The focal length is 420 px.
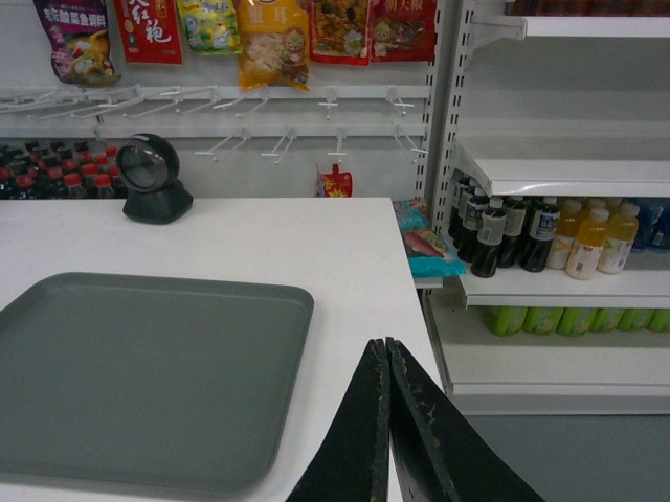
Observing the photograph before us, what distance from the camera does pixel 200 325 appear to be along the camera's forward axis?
460 millimetres

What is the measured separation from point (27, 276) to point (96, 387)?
0.848 feet

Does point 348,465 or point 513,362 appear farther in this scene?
point 513,362

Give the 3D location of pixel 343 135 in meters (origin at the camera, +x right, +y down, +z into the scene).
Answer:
(0.003, -0.330, 1.111)

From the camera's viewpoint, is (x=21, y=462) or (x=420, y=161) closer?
(x=21, y=462)

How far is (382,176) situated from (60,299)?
87.2cm

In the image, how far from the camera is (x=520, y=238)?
107.1 centimetres

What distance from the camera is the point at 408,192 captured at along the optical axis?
1.21m

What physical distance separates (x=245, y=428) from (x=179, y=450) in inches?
2.09

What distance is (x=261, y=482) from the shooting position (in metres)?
0.31

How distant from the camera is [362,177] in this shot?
3.888 feet

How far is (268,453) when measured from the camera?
1.077ft

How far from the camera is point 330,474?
0.203 feet

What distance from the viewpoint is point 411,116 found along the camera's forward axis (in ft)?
3.62

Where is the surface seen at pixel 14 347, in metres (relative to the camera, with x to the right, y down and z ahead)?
(-0.340, 0.092, 0.432)

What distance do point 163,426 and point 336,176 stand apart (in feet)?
2.83

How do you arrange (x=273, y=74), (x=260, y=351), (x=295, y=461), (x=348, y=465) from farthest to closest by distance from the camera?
(x=273, y=74)
(x=260, y=351)
(x=295, y=461)
(x=348, y=465)
